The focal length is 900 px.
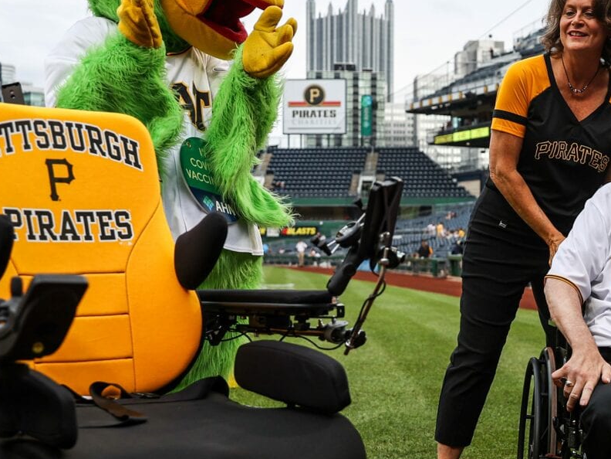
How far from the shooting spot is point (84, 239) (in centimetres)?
230

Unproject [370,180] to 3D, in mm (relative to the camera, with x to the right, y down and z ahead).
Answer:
(143, -102, 1945)

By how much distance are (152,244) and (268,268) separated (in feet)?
99.8

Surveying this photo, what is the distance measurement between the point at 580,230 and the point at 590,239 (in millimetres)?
45

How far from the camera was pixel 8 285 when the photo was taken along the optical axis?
7.29ft

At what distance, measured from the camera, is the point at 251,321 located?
2328mm

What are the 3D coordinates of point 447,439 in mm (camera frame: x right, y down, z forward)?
(558, 826, 3454)

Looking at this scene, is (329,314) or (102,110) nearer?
(329,314)

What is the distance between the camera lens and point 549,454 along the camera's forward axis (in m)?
2.84

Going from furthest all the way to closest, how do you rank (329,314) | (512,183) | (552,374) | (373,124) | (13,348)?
(373,124) → (512,183) → (552,374) → (329,314) → (13,348)

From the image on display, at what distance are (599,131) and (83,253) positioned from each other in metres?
1.98

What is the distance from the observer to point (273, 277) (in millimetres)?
25255

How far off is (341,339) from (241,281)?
1.11m

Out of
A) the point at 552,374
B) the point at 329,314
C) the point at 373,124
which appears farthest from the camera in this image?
the point at 373,124

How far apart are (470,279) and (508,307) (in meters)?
0.19

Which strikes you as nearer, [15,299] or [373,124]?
[15,299]

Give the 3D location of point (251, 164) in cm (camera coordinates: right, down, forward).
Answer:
(-18, -22, 333)

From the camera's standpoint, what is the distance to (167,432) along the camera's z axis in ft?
5.79

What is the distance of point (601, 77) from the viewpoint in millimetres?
3369

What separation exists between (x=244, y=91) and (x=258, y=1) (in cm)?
31

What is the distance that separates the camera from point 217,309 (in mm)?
2361

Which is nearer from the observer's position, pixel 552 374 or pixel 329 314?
pixel 329 314

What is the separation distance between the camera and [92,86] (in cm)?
298
